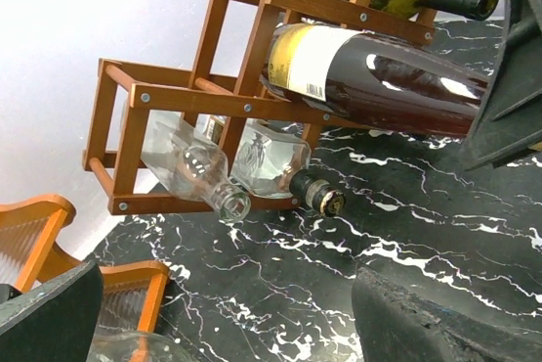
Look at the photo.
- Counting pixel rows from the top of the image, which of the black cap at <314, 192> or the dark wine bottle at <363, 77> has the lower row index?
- The dark wine bottle
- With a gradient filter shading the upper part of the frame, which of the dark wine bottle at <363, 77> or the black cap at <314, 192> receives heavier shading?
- The dark wine bottle
